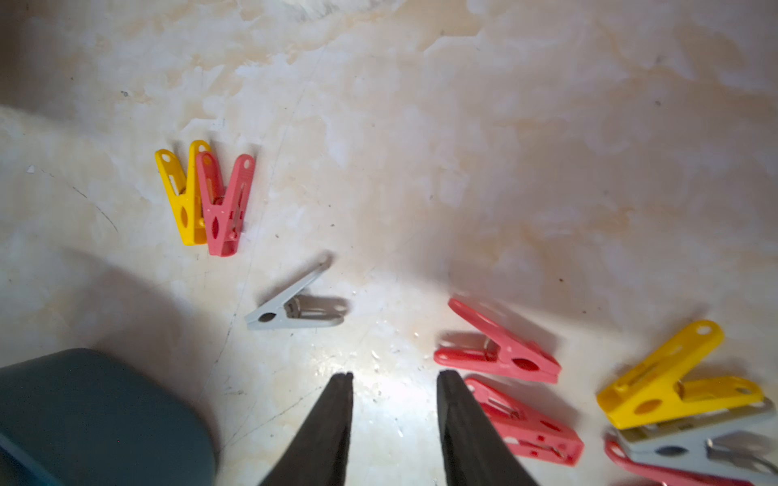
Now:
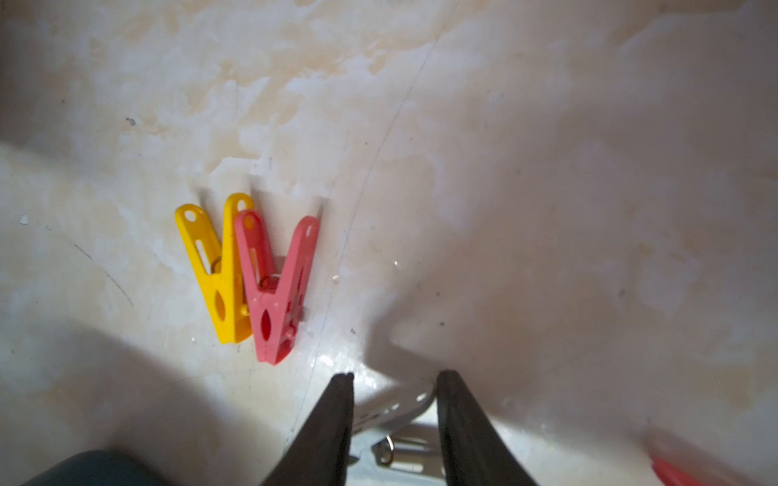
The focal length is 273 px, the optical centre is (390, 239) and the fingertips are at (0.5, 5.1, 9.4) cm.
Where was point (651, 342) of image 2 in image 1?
[447, 225]
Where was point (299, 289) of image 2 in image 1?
[240, 205]
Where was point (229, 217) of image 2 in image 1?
[192, 155]
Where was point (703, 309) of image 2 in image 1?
[472, 203]
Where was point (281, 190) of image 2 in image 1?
[230, 140]
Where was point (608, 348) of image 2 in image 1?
[425, 232]
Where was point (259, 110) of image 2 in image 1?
[217, 86]
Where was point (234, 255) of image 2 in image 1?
[195, 181]
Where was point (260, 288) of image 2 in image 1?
[213, 203]
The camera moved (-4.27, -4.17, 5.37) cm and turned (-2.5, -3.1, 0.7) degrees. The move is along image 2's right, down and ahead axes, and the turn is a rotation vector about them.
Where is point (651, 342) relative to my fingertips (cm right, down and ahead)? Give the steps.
Match in image 1: (447, 225)
Lens distortion: small
Without the rotation = (447, 225) rotated by (2.5, 3.1, -0.7) degrees = (463, 212)
Disparity in x = 463 - 651 = -188 px
Pixels from centre = 463 - 390 = 73 px
Depth = (focal length * move right - pixels from centre * move ahead) / disparity = (273 * (-4.27) - 73 * 5.37) / (-188) = (-1165.71 - 392.01) / (-188) = -1557.72 / (-188) = 8.3 cm
Right of the camera: about 8.0 cm
Down from the camera: about 2.9 cm
From the fingertips = (right, down, depth) - fingertips = (8.0, 2.9, 8.3) - (0.5, 5.1, 9.4) = (7.5, -2.2, -1.1) cm
Is that point where the fingertips would close? no
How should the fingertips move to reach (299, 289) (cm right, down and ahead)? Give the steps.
Match in image 1: (240, 205)
Lens distortion: small
Without the rotation = (240, 205) rotated by (2.5, 3.1, -0.7) degrees = (257, 196)
Disparity in y = 196 - 289 = -93 px
Pixels from centre = 196 - 239 = -43 px
Depth = (focal length * move down - pixels from centre * move ahead) / disparity = (273 * (-4.17) - (-43) * 5.37) / (-93) = (-1138.41 - (-230.91)) / (-93) = -907.5 / (-93) = 9.8 cm
Right of the camera = (x - centre x) * depth / focal length = (299 - 390) * 9.8 / 273 = -3.3 cm
Down from the camera = (y - centre y) * depth / focal length = (289 - 239) * 9.8 / 273 = 1.8 cm
From the fingertips = (right, down, depth) - fingertips = (-3.3, 1.8, 9.8) - (0.5, 5.1, 9.4) = (-3.8, -3.3, 0.4) cm
Is that point where the fingertips would close? no
